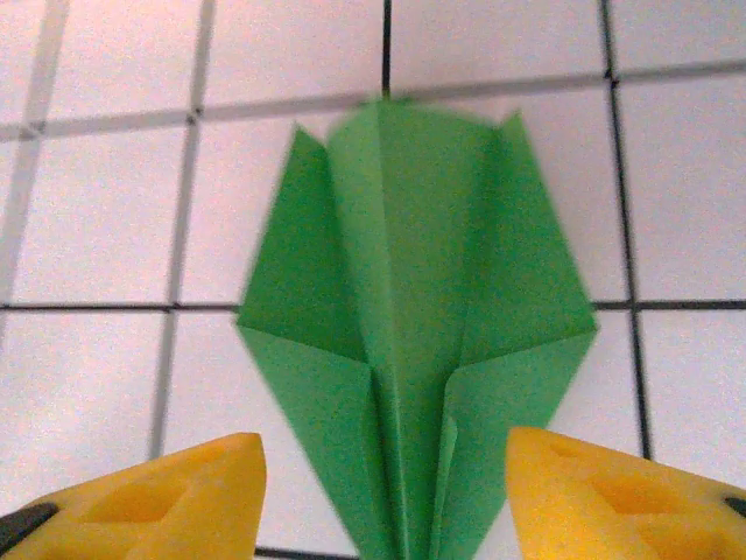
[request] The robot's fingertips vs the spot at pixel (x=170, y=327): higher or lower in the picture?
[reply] lower
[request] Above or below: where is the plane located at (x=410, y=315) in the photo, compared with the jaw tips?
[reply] above
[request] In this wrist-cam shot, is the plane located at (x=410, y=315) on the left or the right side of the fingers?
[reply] right
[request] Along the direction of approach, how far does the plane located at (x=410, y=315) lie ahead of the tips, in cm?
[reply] around 7.7 cm
